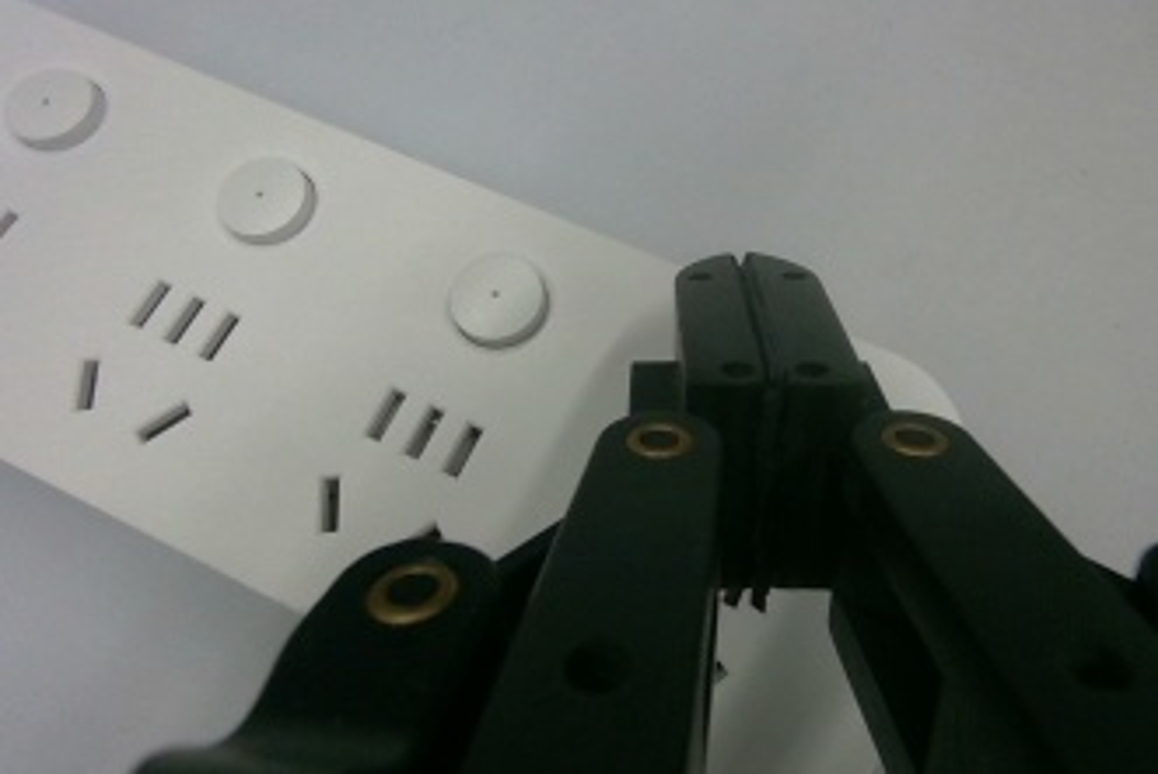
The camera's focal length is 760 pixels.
1. the depth at the round button @ [498, 292]? No need to be exact.
0.12 meters, roughly.
2. Does the round button @ [498, 292] fit in 0.03 meters of space side to side?
Yes.
